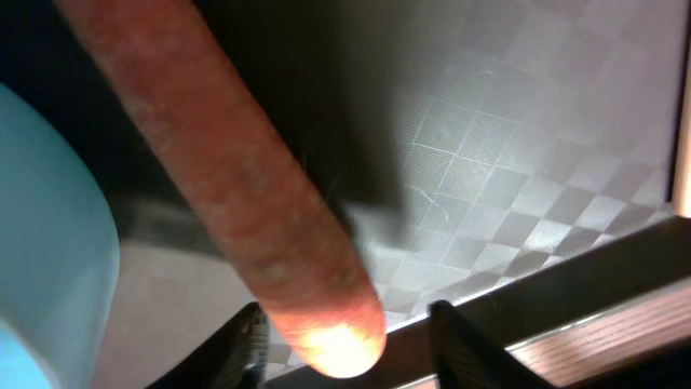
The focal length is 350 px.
**Question:** Which side of the frame, left or right, would you cut away to lose the light-blue cup while keeping the carrot?
1. left 2. right
**Answer:** 1.

**Question:** Sliding the light-blue cup straight sideways in the image until it meets the carrot, which direction would it travel: left or right?
1. left 2. right
**Answer:** 2.

**Question:** Scanning upward from the bottom edge of the image, which of the carrot or the light-blue cup do you hit last?
1. the carrot 2. the light-blue cup
**Answer:** 1.

